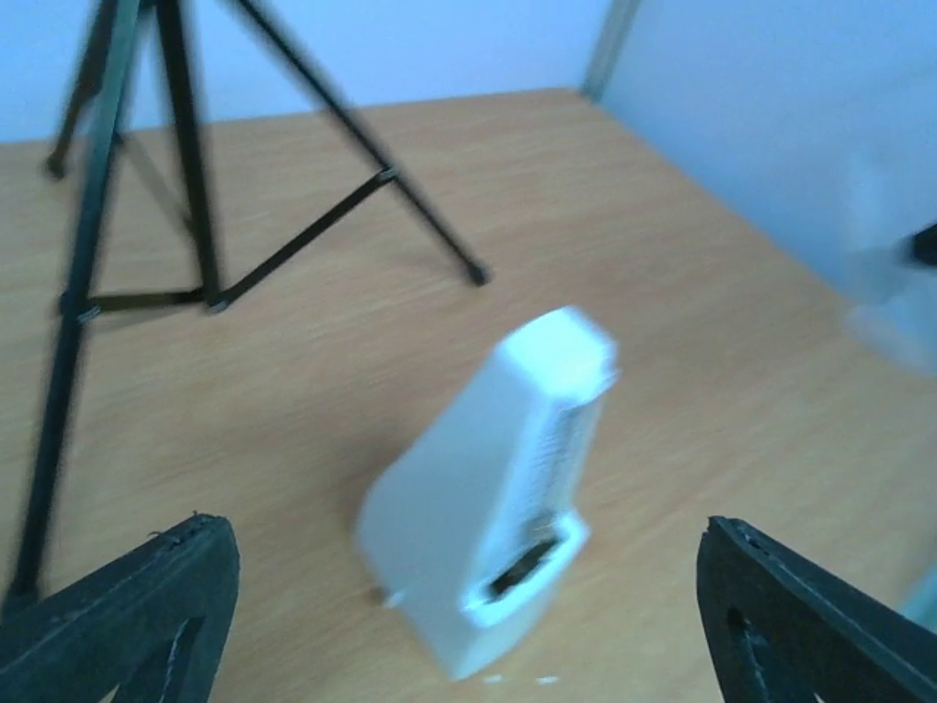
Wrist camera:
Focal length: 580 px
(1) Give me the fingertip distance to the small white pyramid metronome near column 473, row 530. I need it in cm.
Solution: ~15.4 centimeters
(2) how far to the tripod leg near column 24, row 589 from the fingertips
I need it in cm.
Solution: ~28.2 centimeters
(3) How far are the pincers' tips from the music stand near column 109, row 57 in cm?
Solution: ~26.6 centimeters
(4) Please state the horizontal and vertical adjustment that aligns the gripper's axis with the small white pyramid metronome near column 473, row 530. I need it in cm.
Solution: right 0.2 centimeters, down 10.4 centimeters
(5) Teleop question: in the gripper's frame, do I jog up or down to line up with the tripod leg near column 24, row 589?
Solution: down
